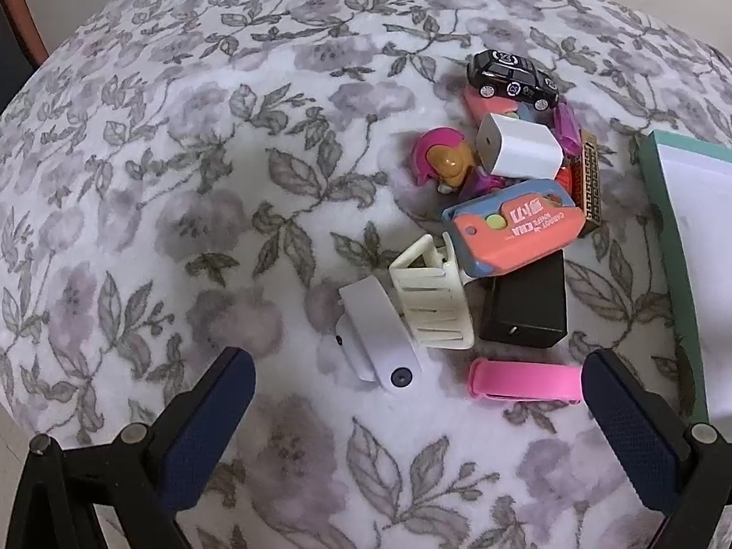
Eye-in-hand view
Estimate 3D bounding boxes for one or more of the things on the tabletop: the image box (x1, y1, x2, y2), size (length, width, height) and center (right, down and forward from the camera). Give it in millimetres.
1. white plastic device: [335, 275, 421, 393], [52, 30, 43], [3, 35, 186] mm
2. black box: [479, 251, 567, 348], [47, 44, 27], [81, 16, 195] mm
3. pink and brown toy: [411, 127, 476, 194], [33, 33, 35], [46, -66, 228] mm

